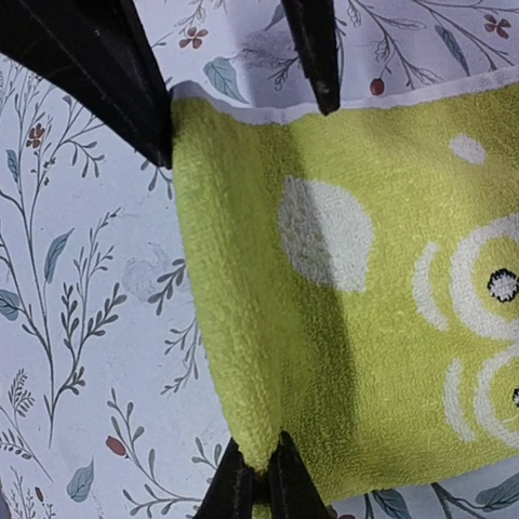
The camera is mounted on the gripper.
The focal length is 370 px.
Prompt: which direction should the robot hand go, and how much, to face the yellow-green terry towel at (395,262) straight on
I need it in centimetres.
Response: Approximately 4.2 cm right and 4.0 cm up.

Prompt: How far into the scene is the yellow-green terry towel at (395,262), counting from the camera, in centimetres?
Response: Roughly 10.8 cm from the viewpoint.

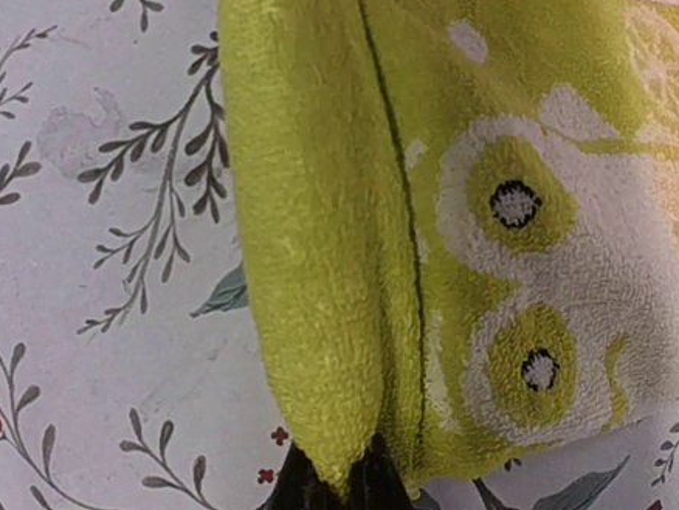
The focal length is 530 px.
Prompt: which direction should the robot hand go, and how much, to face the yellow-green terry towel at (513,247) straight on
I need it in centimetres.
Response: Approximately 3.8 cm right and 2.8 cm up.

Prompt: How far into the scene is the yellow-green terry towel at (513,247), counting from the camera, in centimetres?
Response: Roughly 10.9 cm from the viewpoint.

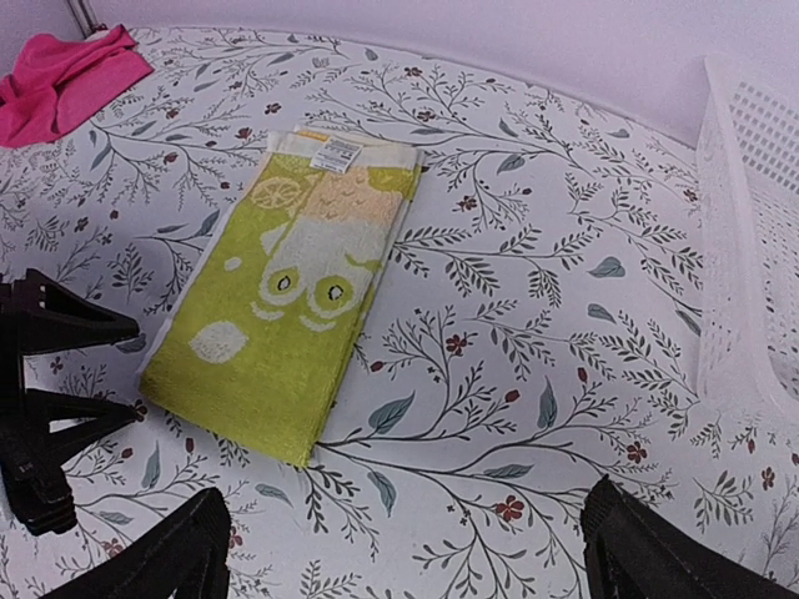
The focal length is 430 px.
Prompt: which direction should the robot hand go, and how much, to face the white label at (337,155) straight on
I need it in centimetres.
Response: Approximately 4.9 cm left and 5.2 cm up.

Prompt: How far into the scene is the yellow-green terry towel at (247,358), counting from the camera, in centimetres?
Response: Roughly 24.5 cm from the viewpoint.

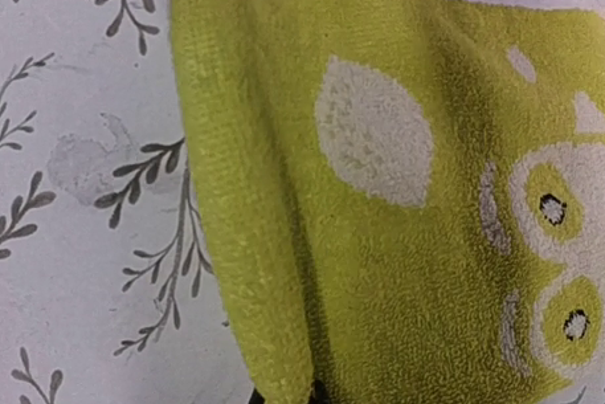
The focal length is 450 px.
Prompt: which direction should the robot hand go, and how much, to face the yellow-green terry towel at (452,191) straight on
I need it in centimetres.
Response: Approximately 4.3 cm right and 3.3 cm up.

Prompt: How far into the scene is the yellow-green terry towel at (452,191), counting from the camera, in centimetres?
Response: Roughly 11.3 cm from the viewpoint.

